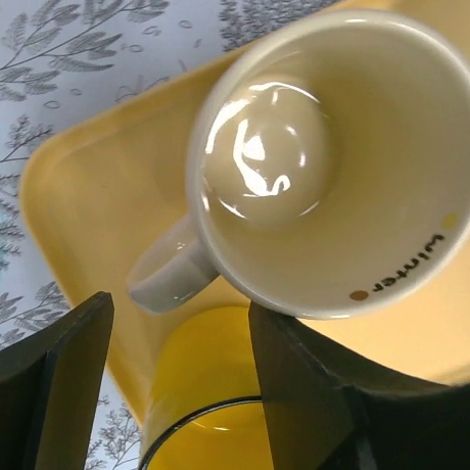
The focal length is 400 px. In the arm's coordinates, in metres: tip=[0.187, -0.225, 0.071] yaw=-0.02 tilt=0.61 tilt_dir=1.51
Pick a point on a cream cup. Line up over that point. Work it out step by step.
Cream cup: at (340, 154)
Going straight down, the gripper lands at: (178, 255)
Gap right in the picture ≈ 0.063 m
Gap up in the picture ≈ 0.053 m
Picture right, in the arm's axes = (cos(yaw), sin(yaw)) = (cos(-0.02), sin(-0.02)) = (1.000, -0.020)
Picture up, in the arm's axes = (-sin(yaw), cos(yaw)) = (0.020, 1.000)
Move = gap right × picture right + gap up × picture up = 0.063 × (1.000, -0.020) + 0.053 × (0.020, 1.000) = (0.064, 0.052) m
Goal = tip + move = (0.187, -0.225) + (0.064, 0.052) = (0.251, -0.173) m
Length of the move = √(0.064² + 0.052²) = 0.082 m
Lined up before the move (within 0.02 m)? 0.082 ≥ 0.02, so no
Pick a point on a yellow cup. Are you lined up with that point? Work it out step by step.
Yellow cup: at (213, 408)
Going straight down, the gripper lands at: (178, 255)
Gap right in the picture ≈ 0.011 m
Gap up in the picture ≈ -0.029 m
Picture right, in the arm's axes = (cos(yaw), sin(yaw)) = (cos(-0.02), sin(-0.02)) = (1.000, -0.020)
Picture up, in the arm's axes = (-sin(yaw), cos(yaw)) = (0.020, 1.000)
Move = gap right × picture right + gap up × picture up = 0.011 × (1.000, -0.020) + (-0.029) × (0.020, 1.000) = (0.010, -0.029) m
Goal = tip + move = (0.187, -0.225) + (0.010, -0.029) = (0.197, -0.254) m
Length of the move = √(0.010² + (-0.029)²) = 0.031 m
Lined up (within 0.02 m)? 0.031 ≥ 0.02, so no
